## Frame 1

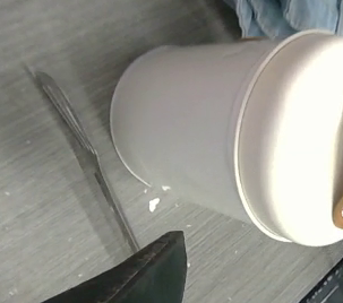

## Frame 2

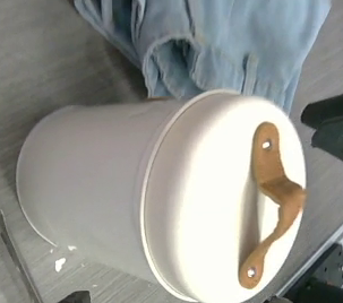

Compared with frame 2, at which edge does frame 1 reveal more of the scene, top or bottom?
bottom

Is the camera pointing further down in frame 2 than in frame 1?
no

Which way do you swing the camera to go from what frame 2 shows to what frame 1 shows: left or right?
left

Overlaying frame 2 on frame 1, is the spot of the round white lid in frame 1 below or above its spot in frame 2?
above

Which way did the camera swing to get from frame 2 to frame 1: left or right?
left

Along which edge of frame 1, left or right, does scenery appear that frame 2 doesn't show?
left

